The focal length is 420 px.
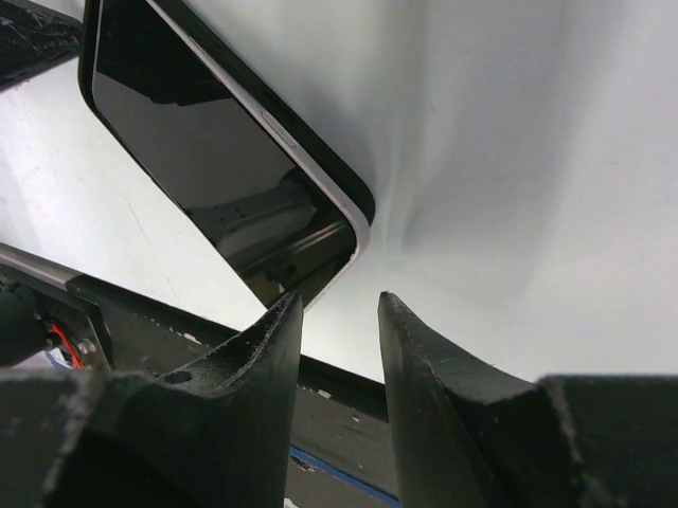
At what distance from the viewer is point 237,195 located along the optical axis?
17.5 cm

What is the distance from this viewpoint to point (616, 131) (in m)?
0.107

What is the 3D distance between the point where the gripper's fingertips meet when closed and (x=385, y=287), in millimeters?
29

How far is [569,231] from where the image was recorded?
124 millimetres

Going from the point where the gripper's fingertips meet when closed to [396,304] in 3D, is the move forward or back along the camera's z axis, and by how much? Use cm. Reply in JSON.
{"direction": "back", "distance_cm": 2.2}

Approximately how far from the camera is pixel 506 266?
139mm

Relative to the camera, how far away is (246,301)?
0.732ft

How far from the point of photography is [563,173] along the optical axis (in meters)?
0.118

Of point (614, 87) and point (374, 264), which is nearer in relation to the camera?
point (614, 87)

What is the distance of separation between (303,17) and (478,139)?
7.3 centimetres

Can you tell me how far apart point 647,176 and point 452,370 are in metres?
0.080

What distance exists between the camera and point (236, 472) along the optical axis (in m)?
0.064

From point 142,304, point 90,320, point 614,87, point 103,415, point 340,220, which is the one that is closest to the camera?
point 103,415

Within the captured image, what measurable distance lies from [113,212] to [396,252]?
19.0cm

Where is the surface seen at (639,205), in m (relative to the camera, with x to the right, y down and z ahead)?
(0.084, -0.012, 0.111)

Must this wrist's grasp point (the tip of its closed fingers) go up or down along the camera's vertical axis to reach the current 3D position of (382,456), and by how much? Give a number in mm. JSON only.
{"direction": "down", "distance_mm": 92}

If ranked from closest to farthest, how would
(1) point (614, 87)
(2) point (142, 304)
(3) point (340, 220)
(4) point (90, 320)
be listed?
1. (1) point (614, 87)
2. (3) point (340, 220)
3. (2) point (142, 304)
4. (4) point (90, 320)

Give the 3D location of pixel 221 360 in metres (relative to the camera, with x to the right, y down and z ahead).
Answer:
(-0.024, 0.023, 0.085)

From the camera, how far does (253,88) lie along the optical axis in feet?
0.509

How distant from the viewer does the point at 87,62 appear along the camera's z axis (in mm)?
192

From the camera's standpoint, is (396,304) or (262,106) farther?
(262,106)

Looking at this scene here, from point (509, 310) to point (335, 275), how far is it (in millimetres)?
65

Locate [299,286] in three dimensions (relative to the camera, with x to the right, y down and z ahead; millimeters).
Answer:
(-16, 15, 173)

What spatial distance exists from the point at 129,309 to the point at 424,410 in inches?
10.84

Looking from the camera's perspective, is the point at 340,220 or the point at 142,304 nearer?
the point at 340,220

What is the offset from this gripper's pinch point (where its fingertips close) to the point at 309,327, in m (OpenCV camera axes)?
(-0.013, 0.022, 0.055)

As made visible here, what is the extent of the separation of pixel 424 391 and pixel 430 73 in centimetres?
9.7
